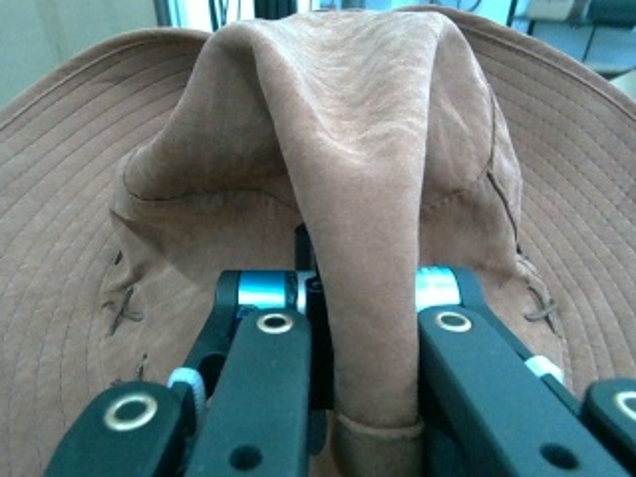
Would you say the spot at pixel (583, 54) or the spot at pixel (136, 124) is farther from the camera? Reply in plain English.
I think the spot at pixel (583, 54).
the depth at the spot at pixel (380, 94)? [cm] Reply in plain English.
Its depth is about 9 cm.
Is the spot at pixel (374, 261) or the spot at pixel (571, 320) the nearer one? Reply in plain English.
The closer one is the spot at pixel (374, 261).
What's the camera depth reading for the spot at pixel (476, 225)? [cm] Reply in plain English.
16 cm, roughly.
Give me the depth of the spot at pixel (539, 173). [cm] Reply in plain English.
Maybe 21 cm.
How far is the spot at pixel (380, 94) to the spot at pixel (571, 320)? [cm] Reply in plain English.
Just about 13 cm.
